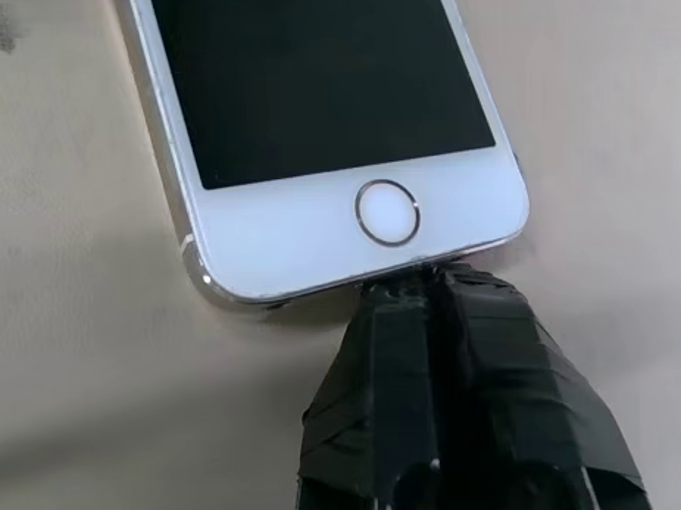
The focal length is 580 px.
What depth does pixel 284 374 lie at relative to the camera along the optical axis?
92 millimetres

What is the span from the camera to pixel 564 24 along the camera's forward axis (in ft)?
0.433

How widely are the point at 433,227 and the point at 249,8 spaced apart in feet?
0.152

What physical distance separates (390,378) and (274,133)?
45mm

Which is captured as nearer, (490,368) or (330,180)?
(490,368)

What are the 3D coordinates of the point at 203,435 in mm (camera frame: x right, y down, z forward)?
(-20, 26, 86)

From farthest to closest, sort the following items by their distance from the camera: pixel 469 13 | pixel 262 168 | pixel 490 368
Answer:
pixel 469 13
pixel 262 168
pixel 490 368

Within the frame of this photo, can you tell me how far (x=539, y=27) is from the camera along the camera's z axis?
12.8 centimetres

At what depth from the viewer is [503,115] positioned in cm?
11.9

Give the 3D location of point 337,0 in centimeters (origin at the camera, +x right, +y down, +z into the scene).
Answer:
(0.0, -4.4, 10.0)

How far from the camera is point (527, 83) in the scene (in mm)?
123

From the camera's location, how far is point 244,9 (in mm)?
92

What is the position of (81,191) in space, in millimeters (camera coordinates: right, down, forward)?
(-38, -9, 87)

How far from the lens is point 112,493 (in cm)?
8.1

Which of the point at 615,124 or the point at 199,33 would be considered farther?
the point at 615,124

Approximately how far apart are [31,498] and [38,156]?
4.7 centimetres

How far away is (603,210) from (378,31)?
0.212ft

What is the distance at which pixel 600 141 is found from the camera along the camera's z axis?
130mm

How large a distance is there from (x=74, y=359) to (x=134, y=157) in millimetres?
31

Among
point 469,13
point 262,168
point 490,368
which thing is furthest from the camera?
point 469,13

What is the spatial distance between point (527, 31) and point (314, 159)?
68 millimetres

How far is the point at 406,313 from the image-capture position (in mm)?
70

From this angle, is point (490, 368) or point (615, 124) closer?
point (490, 368)
